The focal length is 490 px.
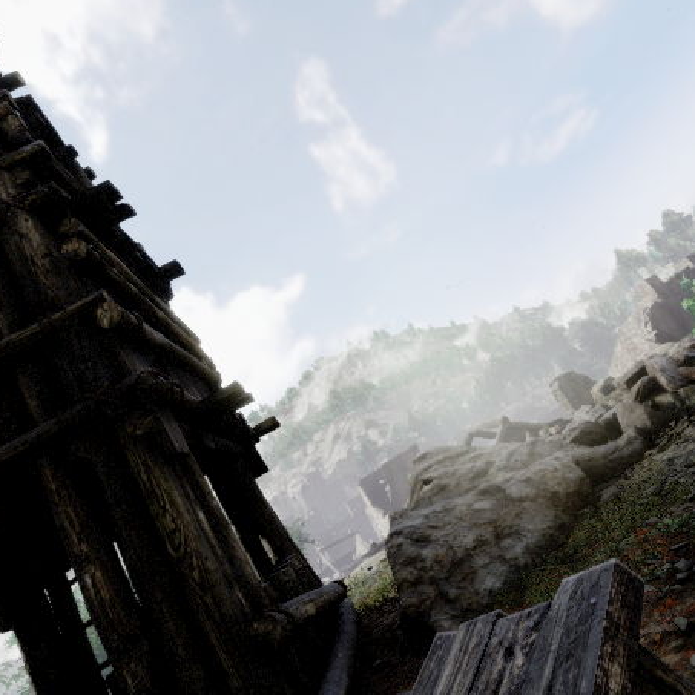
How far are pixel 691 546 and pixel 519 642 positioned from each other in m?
2.28

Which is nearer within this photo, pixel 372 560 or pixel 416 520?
pixel 416 520

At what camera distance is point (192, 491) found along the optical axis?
4125mm

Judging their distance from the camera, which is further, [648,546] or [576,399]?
[576,399]

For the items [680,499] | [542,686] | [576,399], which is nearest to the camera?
[542,686]

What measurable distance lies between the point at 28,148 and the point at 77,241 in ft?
4.25

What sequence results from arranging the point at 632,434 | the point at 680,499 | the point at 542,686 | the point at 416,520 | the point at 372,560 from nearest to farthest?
1. the point at 542,686
2. the point at 680,499
3. the point at 416,520
4. the point at 632,434
5. the point at 372,560

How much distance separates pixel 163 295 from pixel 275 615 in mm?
5793

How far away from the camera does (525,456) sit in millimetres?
6423

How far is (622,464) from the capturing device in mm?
5855

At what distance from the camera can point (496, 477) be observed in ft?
20.2

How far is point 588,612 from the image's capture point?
1.27m

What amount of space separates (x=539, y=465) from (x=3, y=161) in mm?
6377

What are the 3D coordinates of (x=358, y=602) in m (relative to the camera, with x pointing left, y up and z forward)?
(-0.16, -3.74, 7.27)

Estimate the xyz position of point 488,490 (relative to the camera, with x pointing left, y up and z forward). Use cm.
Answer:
(-165, -167, 577)

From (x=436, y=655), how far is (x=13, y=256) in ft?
15.0

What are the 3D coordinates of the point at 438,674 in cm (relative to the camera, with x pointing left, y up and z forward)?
(-39, -142, 216)

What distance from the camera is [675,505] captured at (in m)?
3.89

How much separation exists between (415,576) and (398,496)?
42.2 meters

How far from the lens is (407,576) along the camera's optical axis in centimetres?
466

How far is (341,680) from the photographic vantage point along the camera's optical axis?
3.80 m

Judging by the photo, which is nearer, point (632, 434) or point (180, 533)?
point (180, 533)

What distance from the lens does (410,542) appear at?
5.01 metres
